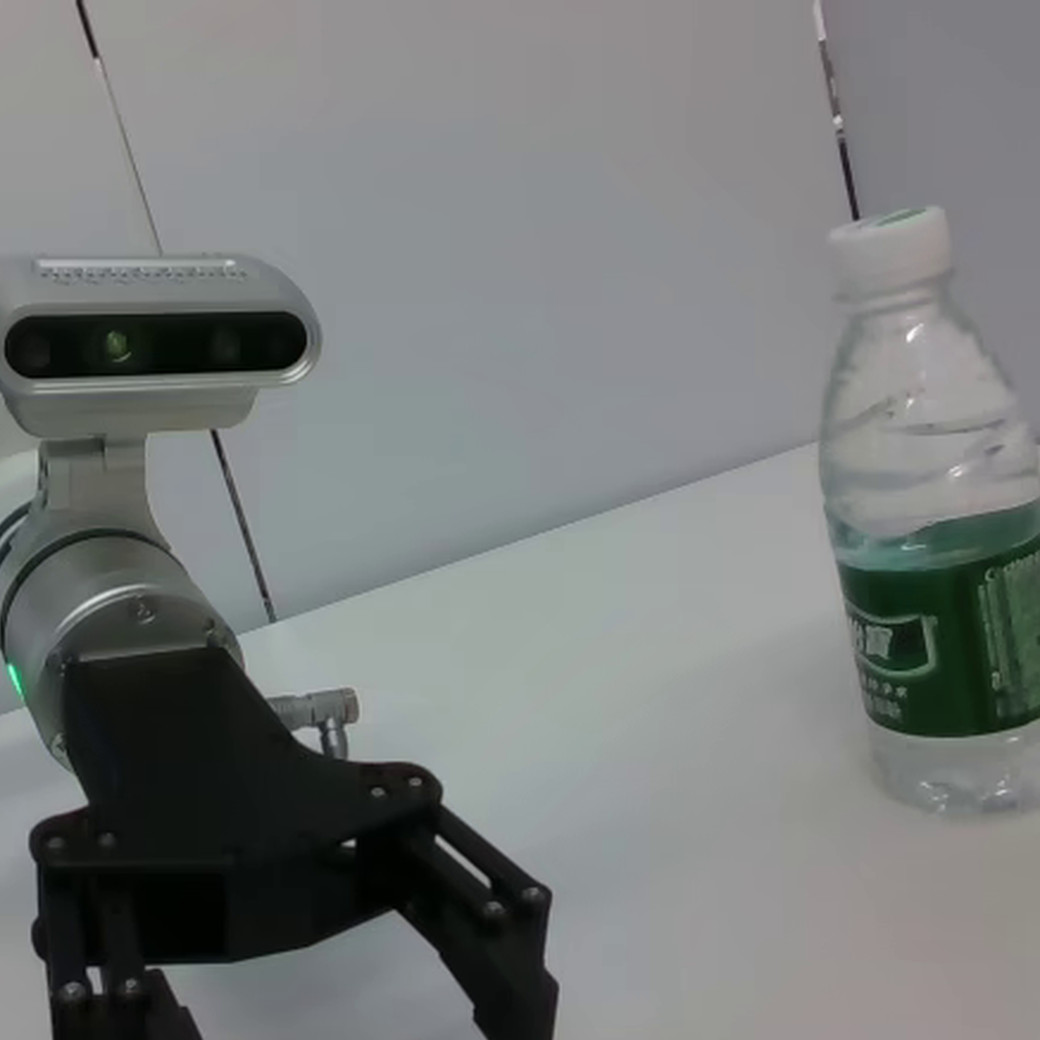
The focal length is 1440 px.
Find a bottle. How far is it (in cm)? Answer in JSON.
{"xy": [941, 550], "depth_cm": 40.6}
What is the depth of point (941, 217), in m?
0.397
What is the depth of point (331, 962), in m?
0.464
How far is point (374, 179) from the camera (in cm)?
80.6
